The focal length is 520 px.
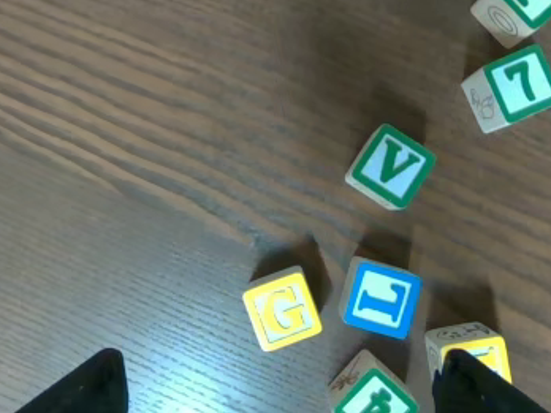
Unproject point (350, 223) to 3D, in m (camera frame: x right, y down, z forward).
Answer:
(0.039, 0.009, 0.269)

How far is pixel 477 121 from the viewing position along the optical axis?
0.879ft

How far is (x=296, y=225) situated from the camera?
10.64 inches

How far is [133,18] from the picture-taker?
0.897 ft

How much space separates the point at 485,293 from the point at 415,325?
40 mm

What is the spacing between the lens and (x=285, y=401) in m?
0.27

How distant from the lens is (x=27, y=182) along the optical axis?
10.80 inches

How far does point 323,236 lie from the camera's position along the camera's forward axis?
27.0 cm

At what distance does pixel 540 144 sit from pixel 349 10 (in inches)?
4.84

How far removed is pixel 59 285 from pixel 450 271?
0.21 meters

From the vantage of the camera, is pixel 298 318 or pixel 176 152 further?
pixel 176 152

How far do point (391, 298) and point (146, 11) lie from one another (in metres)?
0.20

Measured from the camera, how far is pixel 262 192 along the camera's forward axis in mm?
271

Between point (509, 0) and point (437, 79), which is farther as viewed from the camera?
point (437, 79)

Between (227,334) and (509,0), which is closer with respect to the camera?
(509,0)

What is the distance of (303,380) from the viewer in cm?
27.0

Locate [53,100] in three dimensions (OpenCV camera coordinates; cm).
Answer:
(-11.9, -5.7, 27.4)

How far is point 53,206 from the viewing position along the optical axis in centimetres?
27.4

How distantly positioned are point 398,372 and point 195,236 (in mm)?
127

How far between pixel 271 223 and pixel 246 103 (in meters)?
0.07

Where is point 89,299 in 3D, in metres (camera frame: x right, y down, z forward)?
(-0.098, 0.049, 0.273)
